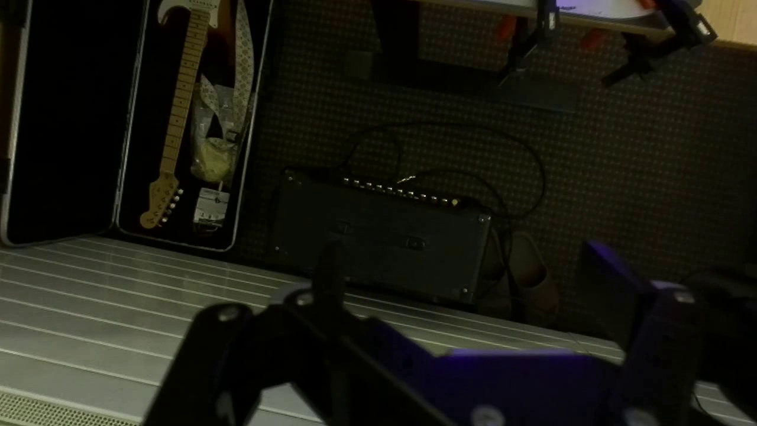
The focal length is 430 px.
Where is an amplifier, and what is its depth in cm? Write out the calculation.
Location: (411, 232)
Opposite edges: (275, 215), (483, 253)
Apparent span = sqrt((483 - 275)**2 + (253 - 215)**2) = 211 px
True span ~ 47.3 cm
Depth = focal length * true span / apparent span = 430 * 47.3 / 211 = 96.4 cm
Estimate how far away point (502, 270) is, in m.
1.29
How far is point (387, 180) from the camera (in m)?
1.29
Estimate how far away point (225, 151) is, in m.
1.24
